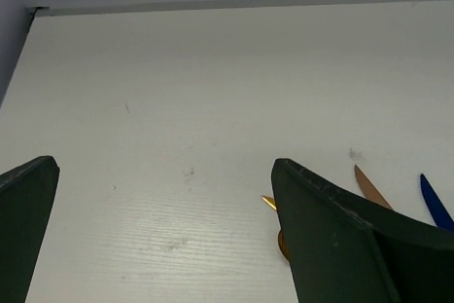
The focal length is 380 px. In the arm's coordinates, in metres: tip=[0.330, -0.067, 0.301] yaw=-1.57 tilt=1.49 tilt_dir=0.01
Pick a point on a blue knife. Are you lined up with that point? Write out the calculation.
Blue knife: at (441, 218)
Going straight down, the gripper lands at: (203, 299)
Offset right in the image ~ 0.249 m
Offset up in the image ~ 0.072 m
Image right, in the arm's axes = (cos(yaw), sin(yaw)) = (cos(-1.57), sin(-1.57)) = (0.001, -1.000)
Image up, in the arm's axes = (-sin(yaw), cos(yaw)) = (1.000, 0.001)
Move = offset right * image right + offset up * image up = 0.249 * (0.001, -1.000) + 0.072 * (1.000, 0.001) = (0.072, -0.249) m
Target = tip + move = (0.330, -0.067) + (0.072, -0.249) = (0.402, -0.316) m
Length of the move = sqrt(0.072**2 + (-0.249)**2) = 0.259 m
Lined up (within 0.02 m)? 0.259 >= 0.02, so no
